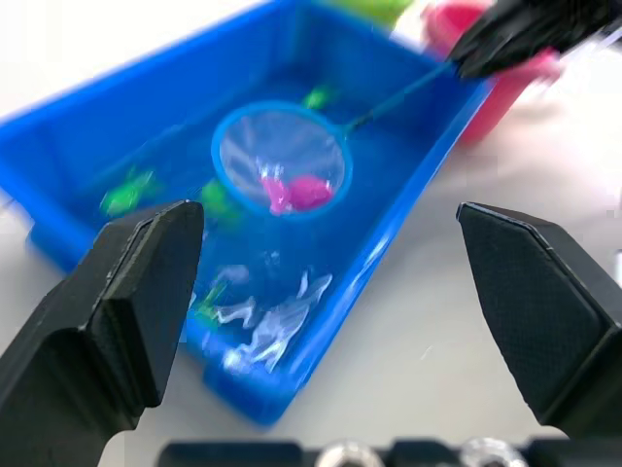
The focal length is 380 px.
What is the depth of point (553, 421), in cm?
6.8
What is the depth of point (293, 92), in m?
0.34
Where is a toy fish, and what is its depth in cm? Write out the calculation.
Pixel: (121, 199)
Endpoints: (106, 214), (152, 171)
Apparent size = √((152 - 106)² + (214 - 171)²) = 63 px
Real size ≈ 3.9 cm
Depth = focal length × real size / apparent size = 380 × 3.9 / 63 = 23.5 cm
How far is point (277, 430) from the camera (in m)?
0.19
